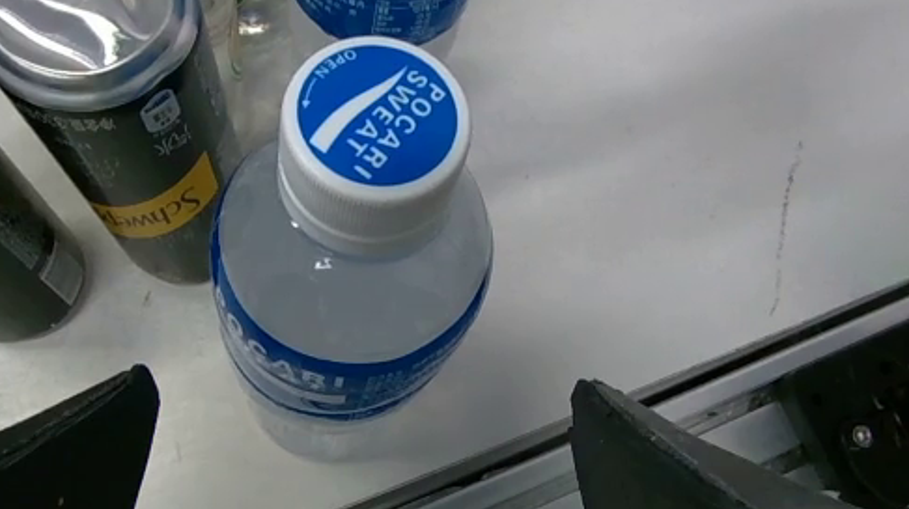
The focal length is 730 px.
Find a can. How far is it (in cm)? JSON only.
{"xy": [90, 36], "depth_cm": 17.4}
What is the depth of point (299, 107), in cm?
10.9
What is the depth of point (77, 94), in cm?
17.4
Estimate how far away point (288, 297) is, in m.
0.140
